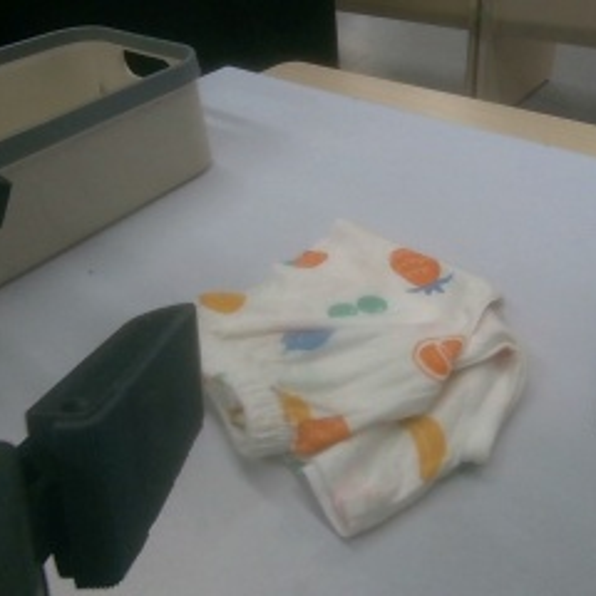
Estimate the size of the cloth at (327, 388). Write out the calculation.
Physical size ≈ 14.4 cm
Edges: (234, 439), (497, 298)
Apparent size = √((497 − 234)² + (439 − 298)²) = 298 px
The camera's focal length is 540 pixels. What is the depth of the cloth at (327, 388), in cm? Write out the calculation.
Depth = focal length × physical size / apparent size = 540 × 14.4 / 298 = 26.1 cm
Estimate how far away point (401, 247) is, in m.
0.324
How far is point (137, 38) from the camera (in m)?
0.443
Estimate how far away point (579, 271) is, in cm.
31.3
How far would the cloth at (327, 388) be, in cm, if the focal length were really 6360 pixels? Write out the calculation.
Depth = focal length × physical size / apparent size = 6360 × 14.4 / 298 = 307.3 cm
